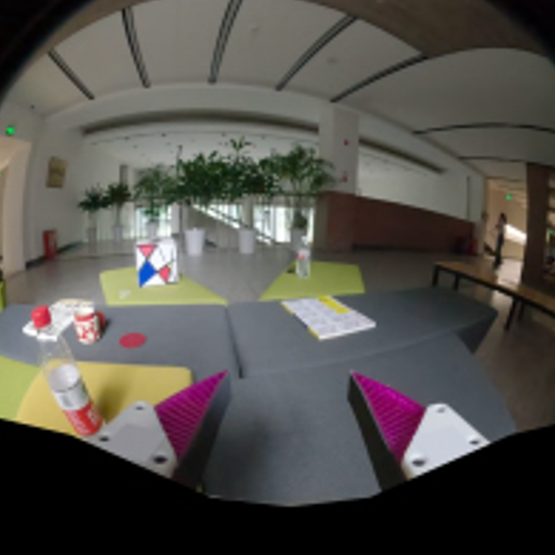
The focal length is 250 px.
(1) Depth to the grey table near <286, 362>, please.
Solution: 0.62 m
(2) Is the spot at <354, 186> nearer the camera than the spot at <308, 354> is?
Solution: No
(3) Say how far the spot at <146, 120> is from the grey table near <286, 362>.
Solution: 6.44 m
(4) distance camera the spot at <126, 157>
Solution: 7.15 m
